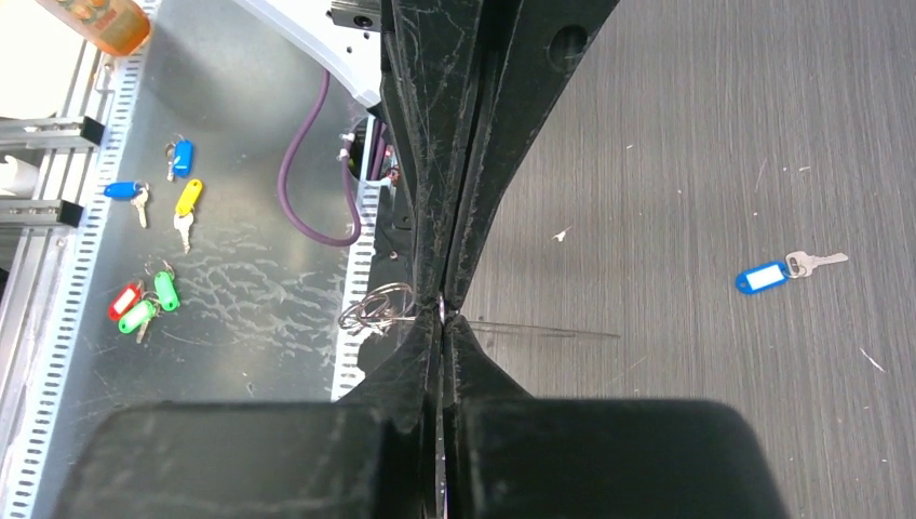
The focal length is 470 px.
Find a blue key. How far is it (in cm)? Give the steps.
Position in the image: (765, 276)
Edge pixels: (736, 287), (786, 269)
Apparent size = √((786 - 736)² + (287 - 269)²) = 53 px
Physical size ≈ 4.8 cm
Distance = focal length × physical size / apparent size = 470 × 4.8 / 53 = 42.6 cm
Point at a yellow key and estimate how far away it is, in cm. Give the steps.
Position in the image: (196, 186)
Edge pixels: (180, 216), (197, 179)
Apparent size = √((197 - 180)² + (216 - 179)²) = 41 px
Physical size ≈ 4.9 cm
Distance = focal length × physical size / apparent size = 470 × 4.9 / 41 = 56.2 cm
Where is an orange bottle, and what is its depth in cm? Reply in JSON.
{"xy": [116, 27], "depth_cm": 59.6}
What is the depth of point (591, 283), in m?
0.467
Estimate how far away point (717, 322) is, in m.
0.438
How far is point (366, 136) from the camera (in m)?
0.548
